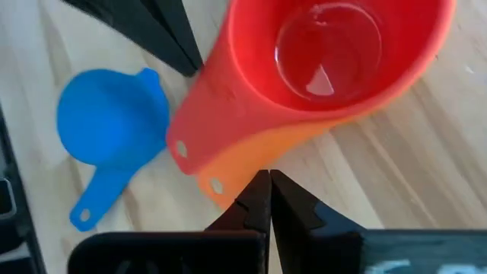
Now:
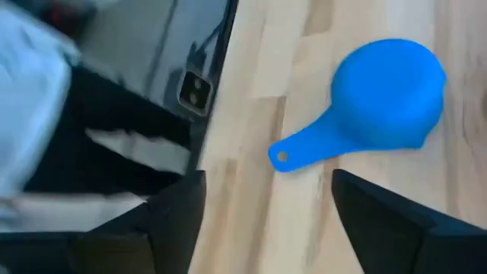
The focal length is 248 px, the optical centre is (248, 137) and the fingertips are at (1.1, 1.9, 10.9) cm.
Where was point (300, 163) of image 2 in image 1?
[102, 211]
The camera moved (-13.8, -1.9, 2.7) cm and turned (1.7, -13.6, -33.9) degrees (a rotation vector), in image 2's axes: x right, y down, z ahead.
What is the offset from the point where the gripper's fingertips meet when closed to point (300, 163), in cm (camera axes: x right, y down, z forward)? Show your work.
Match in image 1: (102, 211)
Lens distortion: small
Without the rotation = (102, 211) rotated by (-1.7, 13.6, 33.9) degrees = (154, 141)
Disparity in x = 154 − 300 = -146 px
Pixels from centre = 154 − 248 = -94 px
Depth = (focal length × move right − pixels from centre × move ahead) ÷ disparity = (248 × (-13.8) − (-94) × 2.7) ÷ (-146) = (-3422.4 − (-253.8)) ÷ (-146) = -3168.6 ÷ (-146) = 21.7 cm
Right of the camera = (x − centre x) × depth ÷ focal length = (300 − 248) × 21.7 ÷ 248 = 4.5 cm
Down from the camera = (y − centre y) × depth ÷ focal length = (163 − 137) × 21.7 ÷ 248 = 2.3 cm
Offset = (right, down, depth) − fingertips = (4.5, 2.3, 21.7) − (1.1, 1.9, 10.9) = (3.4, 0.4, 10.8) cm
Between the fingers? no
